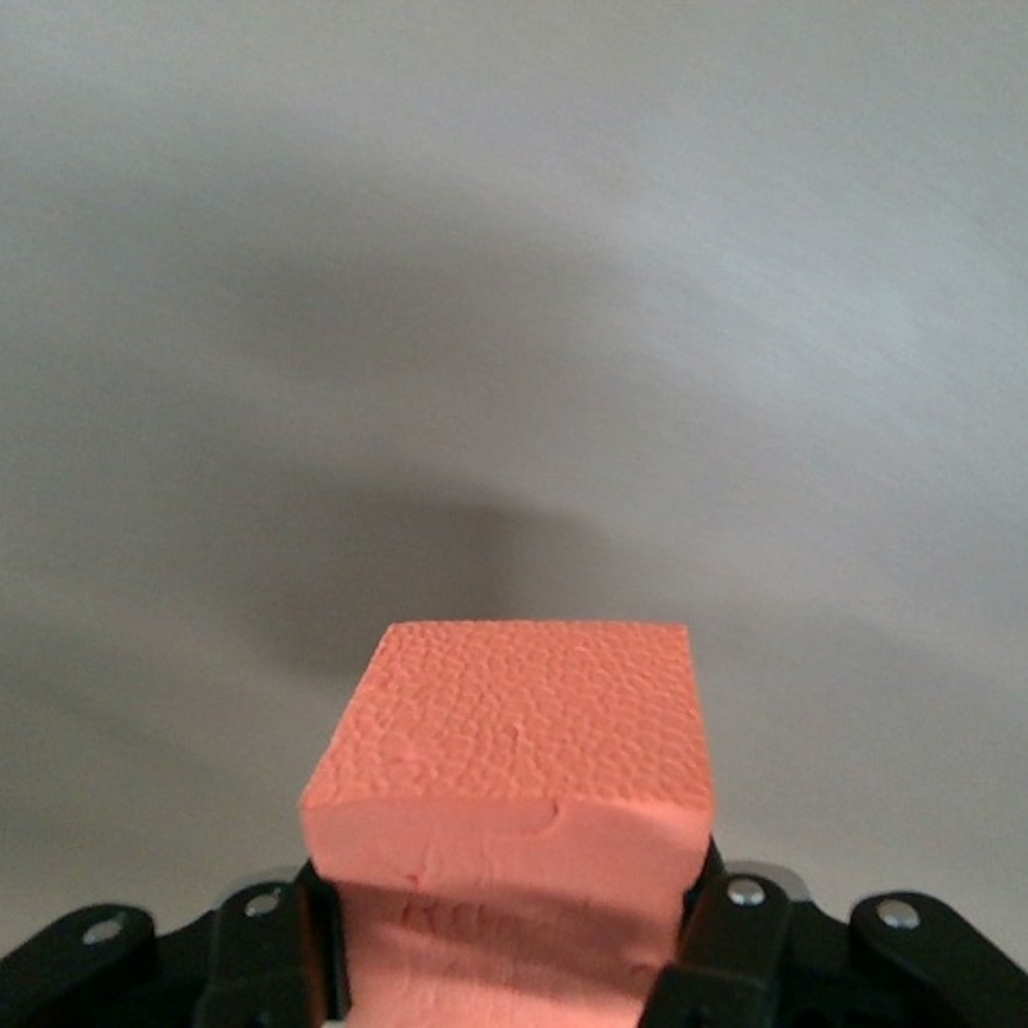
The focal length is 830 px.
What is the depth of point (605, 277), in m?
0.233
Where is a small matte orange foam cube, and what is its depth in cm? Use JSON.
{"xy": [506, 804], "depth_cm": 11.1}
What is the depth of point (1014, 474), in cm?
24.5
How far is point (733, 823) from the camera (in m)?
0.282
